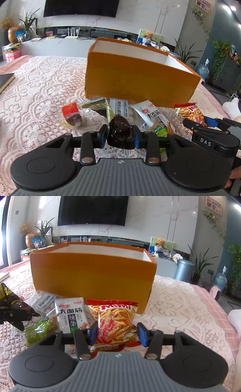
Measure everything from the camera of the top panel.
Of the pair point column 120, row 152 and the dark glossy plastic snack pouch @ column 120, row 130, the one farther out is point column 120, row 152.
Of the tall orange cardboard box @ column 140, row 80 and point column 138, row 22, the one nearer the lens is the tall orange cardboard box @ column 140, row 80.
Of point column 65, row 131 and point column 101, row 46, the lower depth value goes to point column 65, row 131.
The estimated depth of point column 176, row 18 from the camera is 137.1cm.
